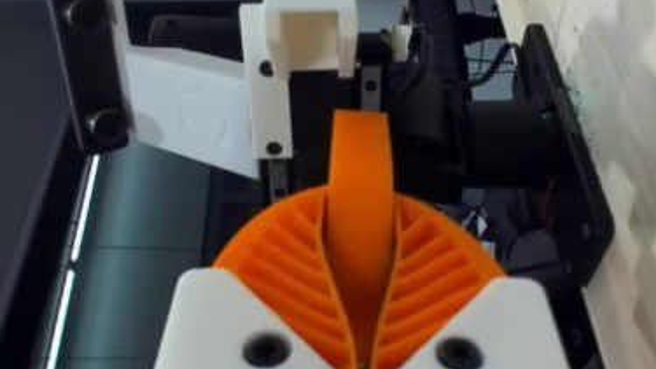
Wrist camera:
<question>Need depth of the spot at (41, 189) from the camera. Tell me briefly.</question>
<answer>Maybe 258 cm.</answer>
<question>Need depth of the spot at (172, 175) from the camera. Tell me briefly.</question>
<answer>Maybe 333 cm.</answer>
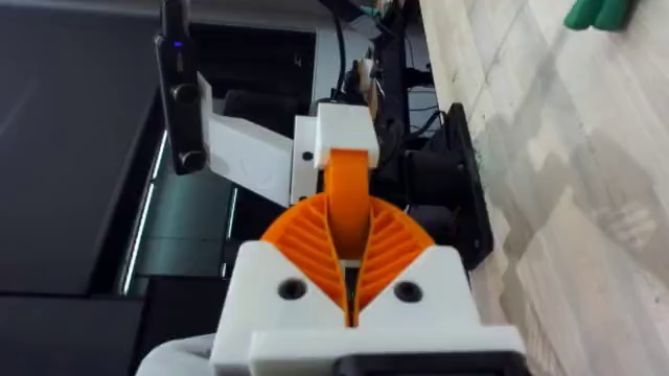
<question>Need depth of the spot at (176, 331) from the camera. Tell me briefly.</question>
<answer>Maybe 166 cm.</answer>
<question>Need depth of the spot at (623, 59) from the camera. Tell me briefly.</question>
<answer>Maybe 23 cm.</answer>
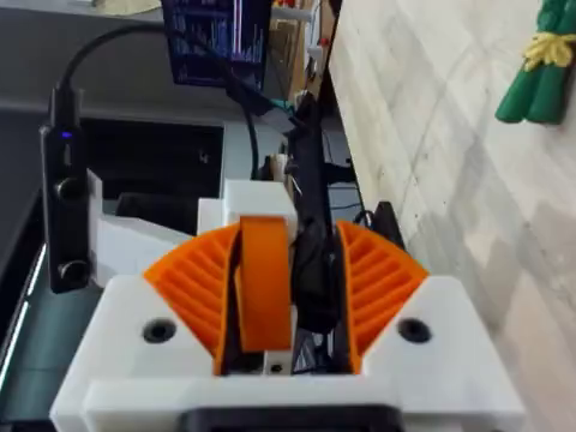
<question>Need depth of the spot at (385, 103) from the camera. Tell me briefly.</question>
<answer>Maybe 54 cm.</answer>
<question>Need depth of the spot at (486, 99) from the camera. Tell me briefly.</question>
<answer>Maybe 33 cm.</answer>
